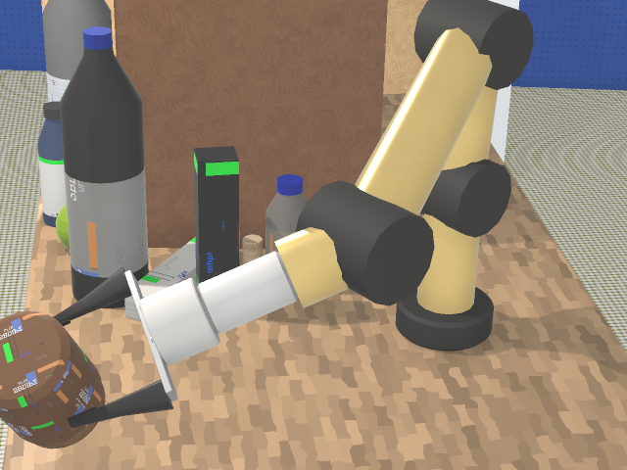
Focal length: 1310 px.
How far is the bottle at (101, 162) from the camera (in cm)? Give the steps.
Physical size ≈ 8.5 cm
Edges: (63, 165), (143, 160)
Size in the image = √((143 - 63)² + (165 - 160)²) = 80 px
Distance = focal length · physical size / size in the image = 1310 · 8.5 / 80 = 139.2 cm
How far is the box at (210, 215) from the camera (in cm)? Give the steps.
Physical size ≈ 4.7 cm
Edges: (195, 215), (238, 215)
Size in the image = 238 - 195 = 43 px
Distance = focal length · physical size / size in the image = 1310 · 4.7 / 43 = 143.2 cm
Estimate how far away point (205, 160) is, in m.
1.385
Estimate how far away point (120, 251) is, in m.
1.449
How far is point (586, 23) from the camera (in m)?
4.752
